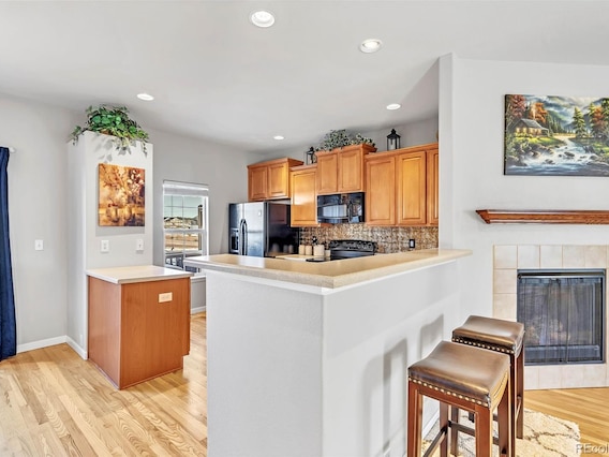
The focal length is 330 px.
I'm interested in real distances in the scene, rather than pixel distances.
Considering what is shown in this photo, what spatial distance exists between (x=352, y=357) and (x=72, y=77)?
3173mm

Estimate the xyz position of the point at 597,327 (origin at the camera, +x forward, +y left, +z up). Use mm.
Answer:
(2715, -2413, -817)

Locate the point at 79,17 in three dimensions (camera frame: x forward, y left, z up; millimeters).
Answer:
(1990, 1379, 1292)

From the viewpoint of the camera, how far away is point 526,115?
2626mm

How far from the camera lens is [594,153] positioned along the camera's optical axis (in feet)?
8.72

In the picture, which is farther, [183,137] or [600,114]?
[183,137]

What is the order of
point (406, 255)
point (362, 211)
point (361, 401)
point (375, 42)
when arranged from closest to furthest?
point (361, 401), point (406, 255), point (375, 42), point (362, 211)

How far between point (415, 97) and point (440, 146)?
915 mm

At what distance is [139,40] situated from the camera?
2.24 metres

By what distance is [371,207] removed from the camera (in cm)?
415

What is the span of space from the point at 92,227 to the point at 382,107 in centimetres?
325

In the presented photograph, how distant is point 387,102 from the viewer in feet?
11.2

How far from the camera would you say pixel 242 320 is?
4.98ft

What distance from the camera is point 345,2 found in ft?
6.18

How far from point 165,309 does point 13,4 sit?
7.58ft

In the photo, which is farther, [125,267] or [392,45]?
[125,267]

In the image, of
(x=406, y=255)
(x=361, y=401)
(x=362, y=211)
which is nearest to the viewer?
(x=361, y=401)

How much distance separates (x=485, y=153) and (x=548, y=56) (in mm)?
848

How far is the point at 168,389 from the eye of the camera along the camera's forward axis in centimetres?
261

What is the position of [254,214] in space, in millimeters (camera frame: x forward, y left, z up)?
(4844, 744, 214)

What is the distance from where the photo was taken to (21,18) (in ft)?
6.55

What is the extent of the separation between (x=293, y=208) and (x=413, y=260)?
3.52 m

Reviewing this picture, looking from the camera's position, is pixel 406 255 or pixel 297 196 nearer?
pixel 406 255
